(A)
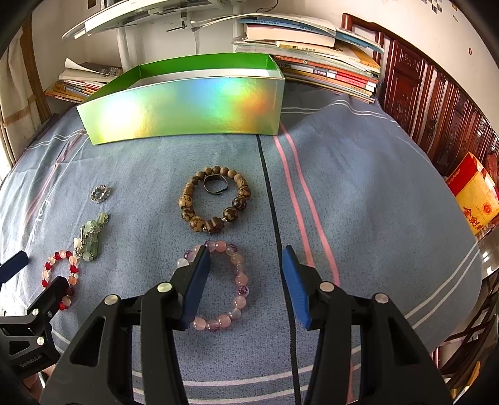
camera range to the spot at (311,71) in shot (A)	323 mm
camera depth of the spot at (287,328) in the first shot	97 mm
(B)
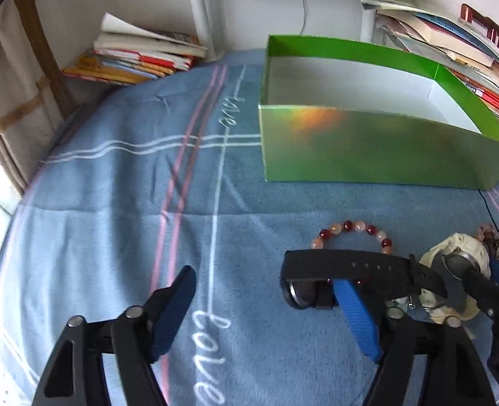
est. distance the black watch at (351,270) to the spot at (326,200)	80 mm
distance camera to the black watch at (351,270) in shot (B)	99 mm
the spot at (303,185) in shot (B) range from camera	181 mm
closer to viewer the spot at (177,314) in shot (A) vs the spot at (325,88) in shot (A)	the spot at (177,314) in shot (A)
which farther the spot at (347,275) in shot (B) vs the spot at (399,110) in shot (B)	the spot at (399,110) in shot (B)
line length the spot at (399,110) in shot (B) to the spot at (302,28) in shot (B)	339 mm
